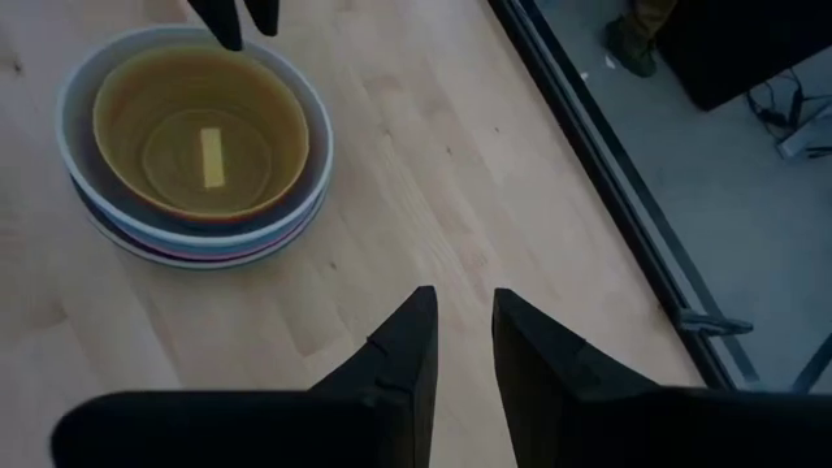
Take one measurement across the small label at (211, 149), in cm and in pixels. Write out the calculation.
True size ≈ 4.7 cm
Edges: (209, 127), (215, 188)
Apparent size = sqrt((215 - 209)^2 + (188 - 127)^2) = 61 px
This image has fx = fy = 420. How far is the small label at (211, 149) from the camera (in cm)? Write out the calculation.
Depth = focal length * true size / apparent size = 420 * 4.7 / 61 = 32.4 cm
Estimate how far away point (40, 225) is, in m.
0.310
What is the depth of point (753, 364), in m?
1.590
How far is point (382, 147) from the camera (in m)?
0.428
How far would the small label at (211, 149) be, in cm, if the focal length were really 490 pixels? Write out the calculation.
Depth = focal length * true size / apparent size = 490 * 4.7 / 61 = 37.8 cm
